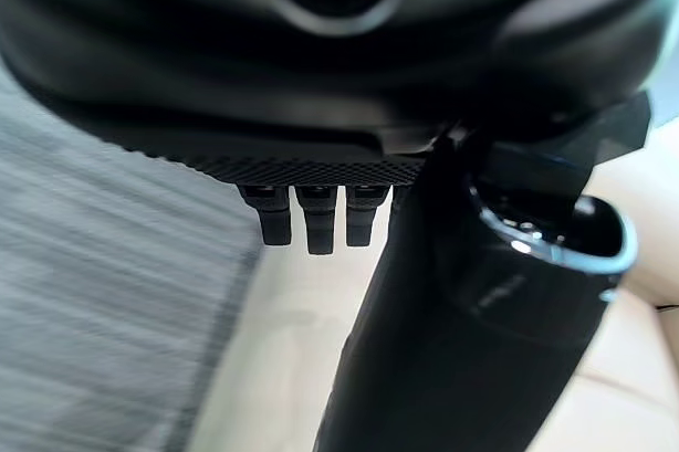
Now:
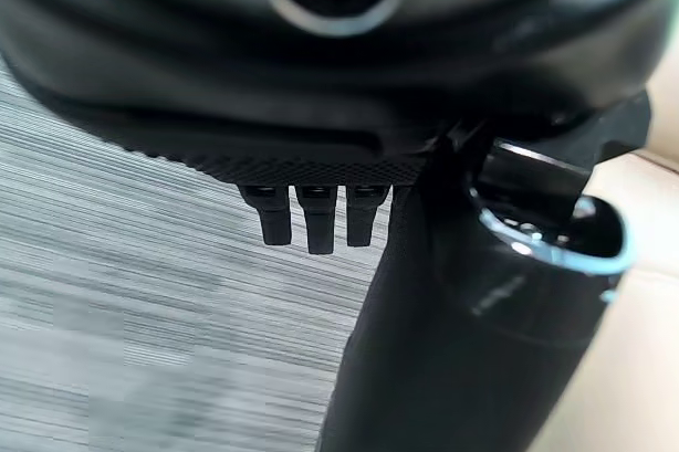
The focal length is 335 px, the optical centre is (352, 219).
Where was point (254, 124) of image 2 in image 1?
on the gripper
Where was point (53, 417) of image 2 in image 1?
out of view
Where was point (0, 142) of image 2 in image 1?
out of view
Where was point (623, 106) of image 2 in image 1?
on the gripper
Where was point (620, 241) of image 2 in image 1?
on the gripper
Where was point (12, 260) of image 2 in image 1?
out of view
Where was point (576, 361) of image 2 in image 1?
on the gripper
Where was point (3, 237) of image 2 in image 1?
out of view
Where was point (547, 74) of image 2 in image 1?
on the gripper
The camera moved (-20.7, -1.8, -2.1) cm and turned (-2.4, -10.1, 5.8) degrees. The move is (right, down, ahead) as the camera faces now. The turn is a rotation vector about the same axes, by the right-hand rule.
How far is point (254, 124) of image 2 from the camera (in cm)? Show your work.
Match in image 1: it moves with the camera, so can't triangulate
Estimated depth ≈ 5.9 cm
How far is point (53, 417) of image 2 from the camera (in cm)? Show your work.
Match in image 1: out of view, so can't triangulate
Estimated depth ≈ 44.8 cm
